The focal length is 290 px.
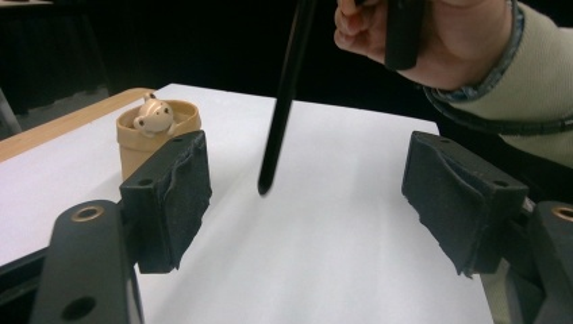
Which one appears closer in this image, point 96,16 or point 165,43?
point 165,43

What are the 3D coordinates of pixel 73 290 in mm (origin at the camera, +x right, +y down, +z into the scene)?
(-38, 23, 53)

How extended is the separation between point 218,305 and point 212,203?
112 mm

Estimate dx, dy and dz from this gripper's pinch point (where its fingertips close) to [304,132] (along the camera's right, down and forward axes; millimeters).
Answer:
(17, -45, 323)

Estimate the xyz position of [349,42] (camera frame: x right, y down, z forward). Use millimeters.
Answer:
(51, -97, 236)

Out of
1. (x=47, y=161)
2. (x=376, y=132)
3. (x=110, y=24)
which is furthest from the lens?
(x=110, y=24)

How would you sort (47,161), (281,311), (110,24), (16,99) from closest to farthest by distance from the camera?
(281,311) → (47,161) → (110,24) → (16,99)

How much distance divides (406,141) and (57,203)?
427 millimetres

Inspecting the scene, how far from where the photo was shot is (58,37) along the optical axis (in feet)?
6.581

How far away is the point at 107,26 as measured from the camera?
3.971 feet

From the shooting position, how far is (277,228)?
0.268 m

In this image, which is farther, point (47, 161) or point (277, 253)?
point (47, 161)

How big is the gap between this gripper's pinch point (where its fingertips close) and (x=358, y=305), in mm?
144

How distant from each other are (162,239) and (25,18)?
148.0 centimetres

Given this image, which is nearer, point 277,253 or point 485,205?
point 485,205

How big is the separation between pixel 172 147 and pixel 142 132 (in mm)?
171

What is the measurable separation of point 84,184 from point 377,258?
12.05 inches

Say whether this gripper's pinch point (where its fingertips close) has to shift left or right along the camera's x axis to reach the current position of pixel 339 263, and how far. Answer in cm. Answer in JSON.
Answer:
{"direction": "right", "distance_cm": 3.3}

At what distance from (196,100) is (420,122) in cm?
39.2

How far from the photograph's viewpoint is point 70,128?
1.493 feet

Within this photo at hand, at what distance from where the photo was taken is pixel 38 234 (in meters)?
0.252

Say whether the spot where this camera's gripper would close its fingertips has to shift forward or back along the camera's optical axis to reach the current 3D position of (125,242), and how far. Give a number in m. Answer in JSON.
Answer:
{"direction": "back", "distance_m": 0.046}

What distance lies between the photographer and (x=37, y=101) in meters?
1.981

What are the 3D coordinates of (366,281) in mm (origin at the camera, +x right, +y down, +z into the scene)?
(61, 91, 224)

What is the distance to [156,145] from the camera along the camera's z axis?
0.255 metres

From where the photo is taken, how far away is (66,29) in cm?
203.9

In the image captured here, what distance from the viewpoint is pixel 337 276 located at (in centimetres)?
22.7
